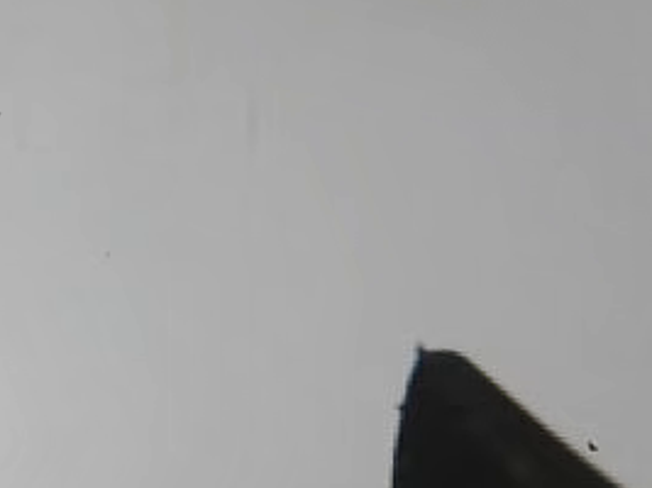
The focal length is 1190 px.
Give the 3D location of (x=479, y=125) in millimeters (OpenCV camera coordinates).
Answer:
(56, -44, 454)

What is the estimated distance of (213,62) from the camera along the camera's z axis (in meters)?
0.456

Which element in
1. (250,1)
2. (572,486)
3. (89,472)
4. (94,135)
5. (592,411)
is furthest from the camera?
(250,1)

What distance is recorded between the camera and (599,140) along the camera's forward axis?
1.498 ft

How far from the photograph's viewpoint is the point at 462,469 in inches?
4.10

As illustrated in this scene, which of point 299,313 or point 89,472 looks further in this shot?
point 299,313

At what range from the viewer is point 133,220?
0.406 metres

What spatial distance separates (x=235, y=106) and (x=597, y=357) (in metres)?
0.153

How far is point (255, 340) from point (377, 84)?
12.6 cm

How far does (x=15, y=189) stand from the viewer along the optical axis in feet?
1.336

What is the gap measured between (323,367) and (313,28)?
0.154 m

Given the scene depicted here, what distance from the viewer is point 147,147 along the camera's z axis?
0.426 metres

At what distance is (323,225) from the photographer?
416 millimetres

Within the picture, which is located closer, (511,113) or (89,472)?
(89,472)

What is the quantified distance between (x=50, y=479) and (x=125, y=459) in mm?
23

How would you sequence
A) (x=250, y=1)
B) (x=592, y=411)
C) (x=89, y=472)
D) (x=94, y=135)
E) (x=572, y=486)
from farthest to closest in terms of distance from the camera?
(x=250, y=1), (x=94, y=135), (x=592, y=411), (x=89, y=472), (x=572, y=486)

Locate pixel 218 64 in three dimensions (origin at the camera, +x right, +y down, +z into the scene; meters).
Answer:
(-0.041, -0.069, 0.456)

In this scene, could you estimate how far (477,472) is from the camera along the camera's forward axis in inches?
3.96

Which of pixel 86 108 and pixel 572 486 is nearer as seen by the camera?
pixel 572 486

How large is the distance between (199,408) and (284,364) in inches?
1.25

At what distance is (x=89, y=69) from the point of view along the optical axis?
0.445 metres

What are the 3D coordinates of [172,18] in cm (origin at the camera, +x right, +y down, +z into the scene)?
(-6.0, -9.0, 46.8)

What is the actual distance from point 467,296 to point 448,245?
0.021 m
